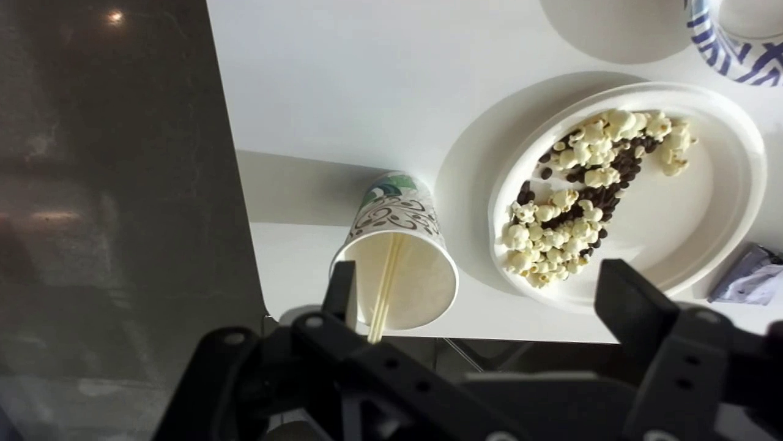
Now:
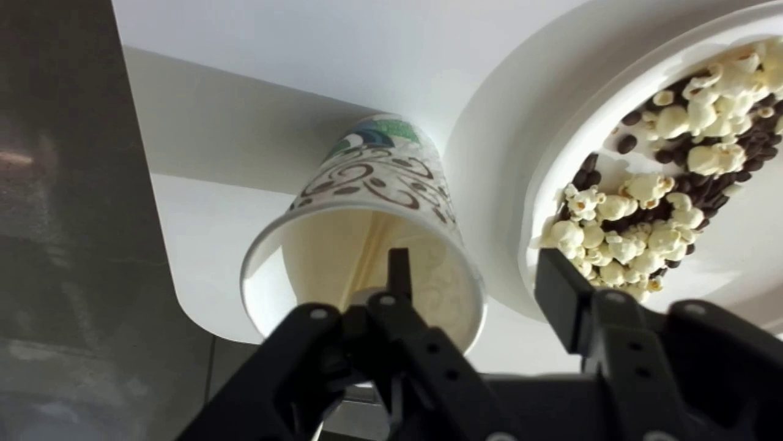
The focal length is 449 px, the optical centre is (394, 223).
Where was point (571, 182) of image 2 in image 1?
[516, 200]
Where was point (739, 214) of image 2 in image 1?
[633, 208]
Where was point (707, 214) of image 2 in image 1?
[607, 211]
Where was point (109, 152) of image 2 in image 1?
[160, 203]
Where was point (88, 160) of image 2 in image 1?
[142, 212]
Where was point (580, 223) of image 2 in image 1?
[526, 225]
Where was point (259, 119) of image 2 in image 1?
[317, 182]
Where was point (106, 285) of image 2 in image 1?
[162, 321]
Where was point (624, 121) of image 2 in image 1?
[540, 160]
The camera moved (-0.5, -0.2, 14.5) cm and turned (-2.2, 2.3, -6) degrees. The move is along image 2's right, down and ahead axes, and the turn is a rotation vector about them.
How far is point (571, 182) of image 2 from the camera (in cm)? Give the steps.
In image 1: (516, 200)
Lens distortion: small
With the camera's turn undone = (516, 200) rotated by (2.2, -2.3, 6) degrees = (500, 195)
Parallax in x = 500 - 571 = -71 px
Pixels from centre = 500 - 394 = 106 px
Depth = (focal length * move right - pixels from centre * move ahead) / parallax = (449 * (-0.5) - 106 * 14.5) / (-71) = (-224.5 - 1537) / (-71) = -1761.5 / (-71) = 24.8 cm
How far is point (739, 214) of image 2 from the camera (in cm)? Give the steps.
In image 1: (633, 208)
Lens distortion: small
With the camera's turn undone = (633, 208) rotated by (2.2, -2.3, 6) degrees = (612, 215)
Parallax in x = 612 - 739 = -127 px
Pixels from centre = 612 - 394 = 218 px
Depth = (focal length * move right - pixels from centre * move ahead) / parallax = (449 * (-0.5) - 218 * 14.5) / (-127) = (-224.5 - 3161) / (-127) = -3385.5 / (-127) = 26.7 cm
